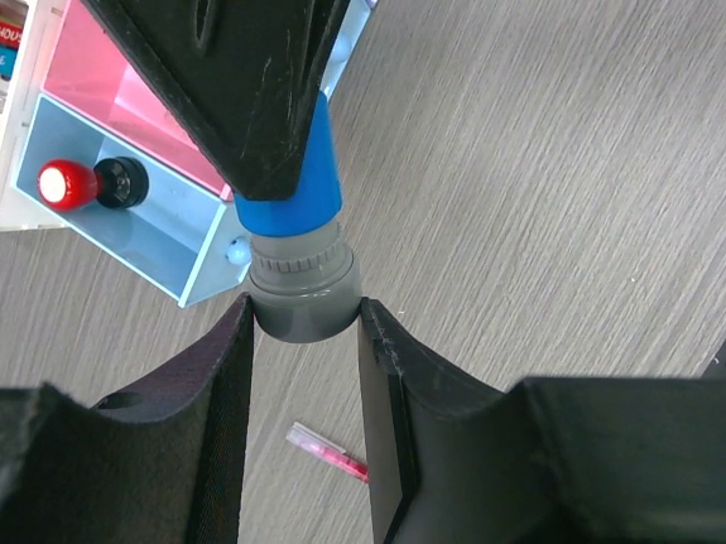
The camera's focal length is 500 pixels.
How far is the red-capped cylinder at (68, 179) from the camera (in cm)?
34.0
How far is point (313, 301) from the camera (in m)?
0.128
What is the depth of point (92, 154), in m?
0.406
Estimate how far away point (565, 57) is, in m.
0.300
